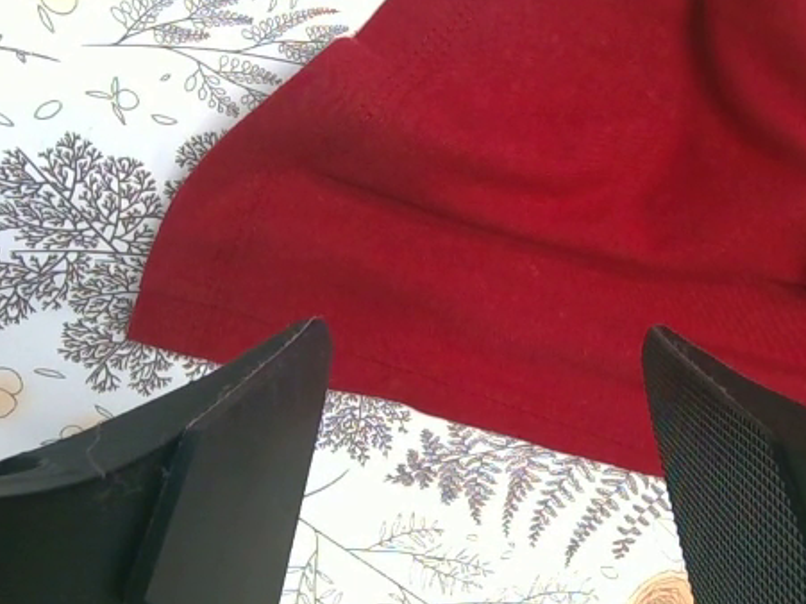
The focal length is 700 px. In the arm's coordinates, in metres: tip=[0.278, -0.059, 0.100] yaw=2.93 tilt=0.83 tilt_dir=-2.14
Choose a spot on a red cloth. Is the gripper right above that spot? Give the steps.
Red cloth: pixel (747, 106)
Going straight down, the gripper lands at: (392, 284)
Offset right in the picture ≈ 0.119 m
Offset up in the picture ≈ 0.058 m
Picture right, in the arm's axes = (cos(yaw), sin(yaw)) = (cos(2.93), sin(2.93)) = (-0.978, 0.210)
Picture up, in the arm's axes = (-sin(yaw), cos(yaw)) = (-0.210, -0.978)
Move = offset right × picture right + offset up × picture up = 0.119 × (-0.978, 0.210) + 0.058 × (-0.210, -0.978) = (-0.129, -0.032) m
New position = tip + move = (0.278, -0.059) + (-0.129, -0.032) = (0.149, -0.091) m
Length of the move = √((-0.129)² + (-0.032)²) = 0.133 m
Lined up (within 0.02 m)? 0.133 ≥ 0.02, so no
